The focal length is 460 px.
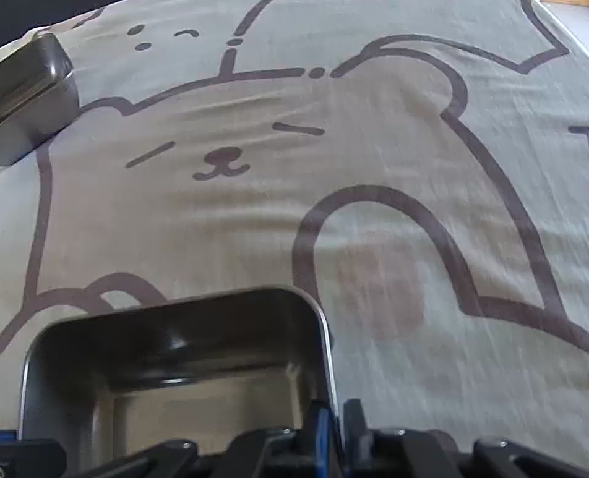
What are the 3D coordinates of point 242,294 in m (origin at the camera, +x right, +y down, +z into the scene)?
(-0.019, 0.020, 0.167)

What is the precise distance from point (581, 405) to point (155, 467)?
0.192 m

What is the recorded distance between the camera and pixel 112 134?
32.9cm

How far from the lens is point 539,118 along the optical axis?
28.6 centimetres

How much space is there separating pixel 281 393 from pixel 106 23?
465 millimetres

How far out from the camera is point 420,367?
199mm

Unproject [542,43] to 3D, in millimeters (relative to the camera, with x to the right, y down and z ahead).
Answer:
(214, -184, 344)

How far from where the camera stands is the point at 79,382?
18.2 centimetres

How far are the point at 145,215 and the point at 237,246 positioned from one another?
0.068 m

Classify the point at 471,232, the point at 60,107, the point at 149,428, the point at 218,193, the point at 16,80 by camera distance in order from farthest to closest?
the point at 16,80 > the point at 60,107 > the point at 218,193 > the point at 471,232 > the point at 149,428

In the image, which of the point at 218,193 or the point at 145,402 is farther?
the point at 218,193

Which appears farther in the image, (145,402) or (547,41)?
(547,41)

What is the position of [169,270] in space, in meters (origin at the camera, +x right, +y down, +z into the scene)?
(-0.070, 0.016, 0.249)

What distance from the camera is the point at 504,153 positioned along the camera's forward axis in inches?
10.58

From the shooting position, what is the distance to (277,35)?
37.7 cm

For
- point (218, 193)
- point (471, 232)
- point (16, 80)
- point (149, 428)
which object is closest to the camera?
point (149, 428)

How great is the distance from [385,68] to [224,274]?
203 millimetres

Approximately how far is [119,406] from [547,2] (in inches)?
100.78

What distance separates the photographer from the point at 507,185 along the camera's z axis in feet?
0.832

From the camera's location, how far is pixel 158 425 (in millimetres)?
182

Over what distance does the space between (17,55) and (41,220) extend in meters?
0.213

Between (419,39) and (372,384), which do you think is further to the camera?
(419,39)

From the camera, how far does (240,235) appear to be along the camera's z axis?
0.255 metres
